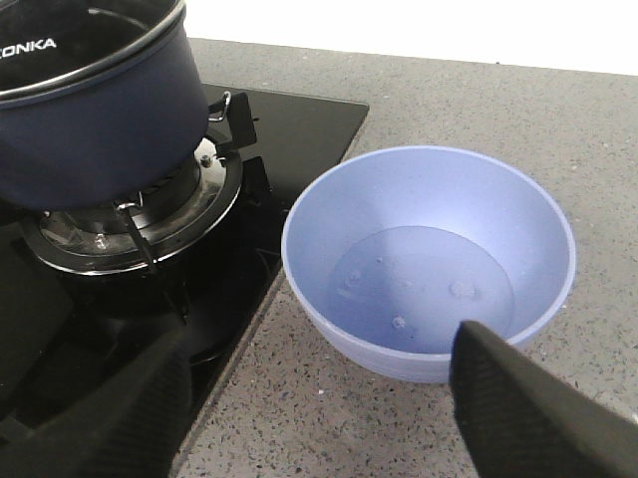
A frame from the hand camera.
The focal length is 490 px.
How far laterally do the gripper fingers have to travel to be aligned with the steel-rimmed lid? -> 14.2cm to the left.
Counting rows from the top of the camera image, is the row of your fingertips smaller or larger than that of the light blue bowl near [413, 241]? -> Larger.
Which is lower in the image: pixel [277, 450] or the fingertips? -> Pixel [277, 450].
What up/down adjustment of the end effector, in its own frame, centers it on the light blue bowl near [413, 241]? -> 5.2cm down.
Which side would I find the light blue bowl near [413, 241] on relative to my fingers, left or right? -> Right.
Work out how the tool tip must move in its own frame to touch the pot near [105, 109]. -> 11.8cm to the left, 3.8cm up and 18.0cm forward.
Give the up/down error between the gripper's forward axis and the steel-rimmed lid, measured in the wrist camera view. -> 7.2cm up.
